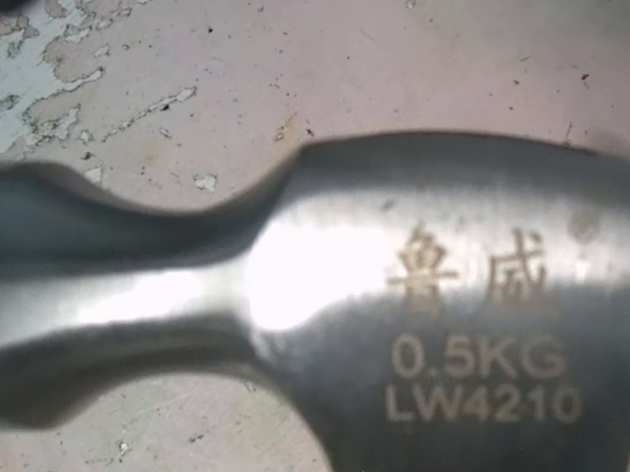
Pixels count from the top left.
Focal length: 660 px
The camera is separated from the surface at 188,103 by 301 millimeters.
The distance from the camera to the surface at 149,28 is 312 millimeters.
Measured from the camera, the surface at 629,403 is 59 millimeters away.
